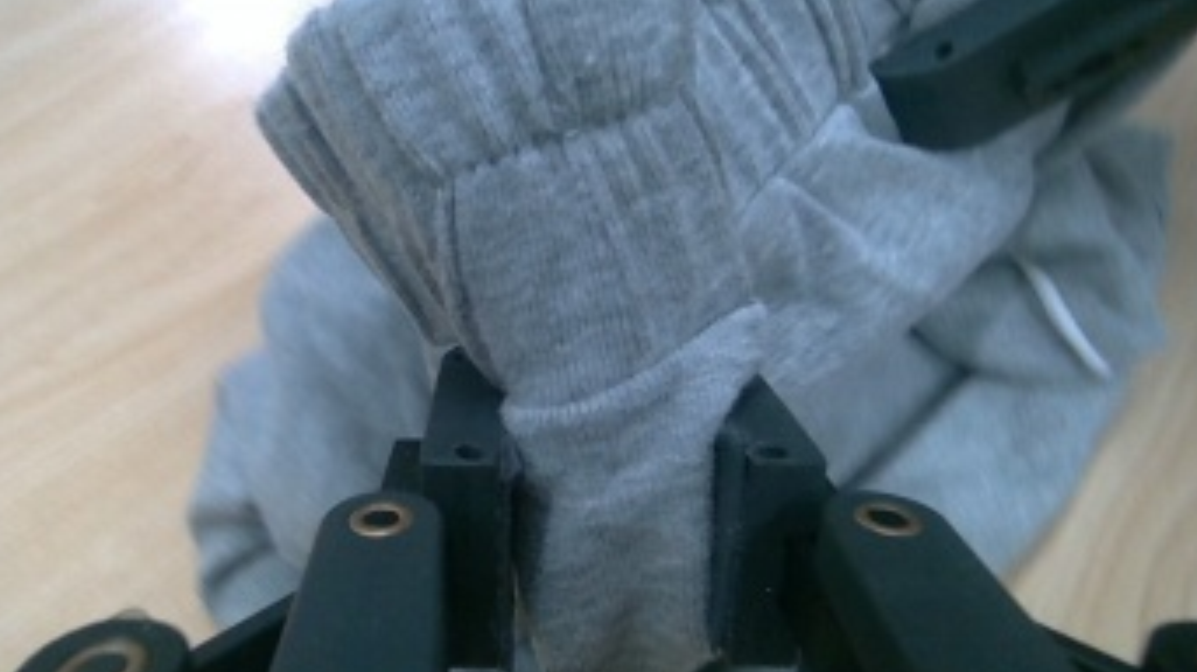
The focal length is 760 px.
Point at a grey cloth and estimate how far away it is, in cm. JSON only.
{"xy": [575, 120], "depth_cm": 8.4}
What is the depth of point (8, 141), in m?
0.260
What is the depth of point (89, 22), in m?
0.302
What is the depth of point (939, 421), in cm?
15.3
